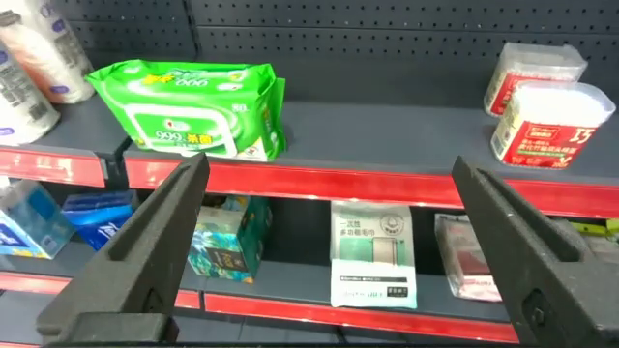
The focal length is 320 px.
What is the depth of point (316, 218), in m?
0.813
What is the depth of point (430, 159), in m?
0.383
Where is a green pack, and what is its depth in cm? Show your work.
Position in the image: (189, 109)
Edges: (108, 108), (280, 113)
Size in pixels = sqrt((280 - 108)^2 + (113 - 108)^2) = 172 px
Physical size: about 18.7 cm
Depth = focal length * physical size / size in pixels = 320 * 18.7 / 172 = 34.8 cm
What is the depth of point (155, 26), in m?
0.573
